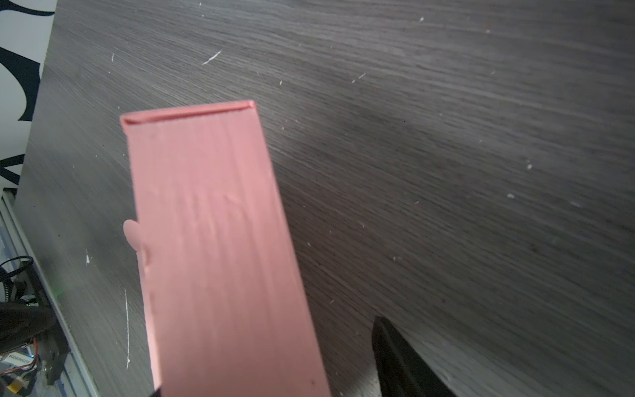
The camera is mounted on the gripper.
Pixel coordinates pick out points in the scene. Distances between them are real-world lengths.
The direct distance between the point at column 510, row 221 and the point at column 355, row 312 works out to 9 cm.
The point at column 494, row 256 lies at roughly 11 cm from the camera.
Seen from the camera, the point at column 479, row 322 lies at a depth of 11 cm.
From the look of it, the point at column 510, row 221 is 11 cm from the camera.
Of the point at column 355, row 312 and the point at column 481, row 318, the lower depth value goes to the point at column 481, row 318.
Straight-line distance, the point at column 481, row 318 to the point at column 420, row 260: 3 cm.
